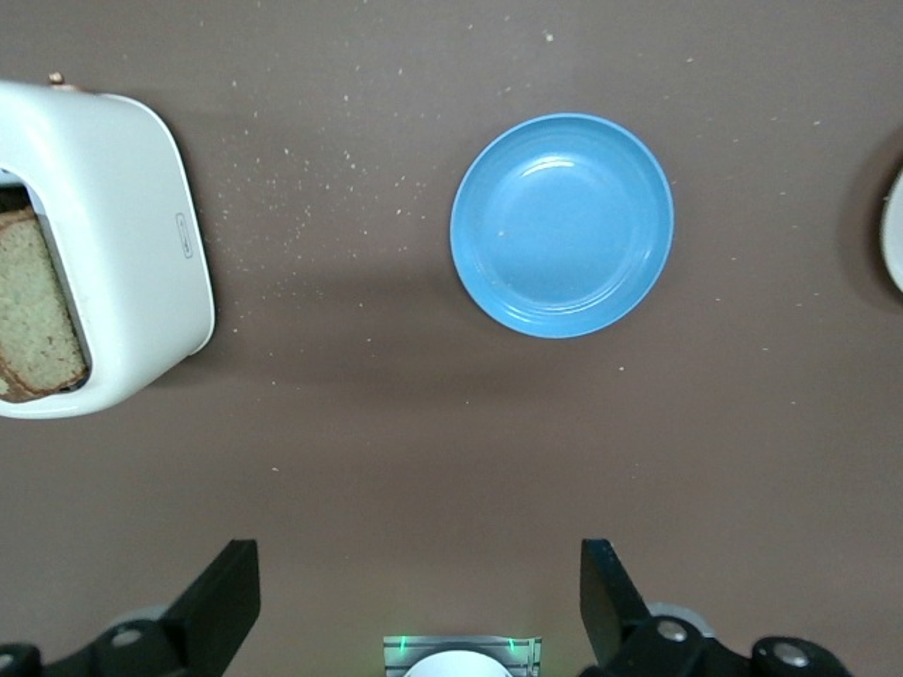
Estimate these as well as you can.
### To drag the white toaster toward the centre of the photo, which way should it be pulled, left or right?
right

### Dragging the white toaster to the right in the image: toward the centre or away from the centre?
toward the centre

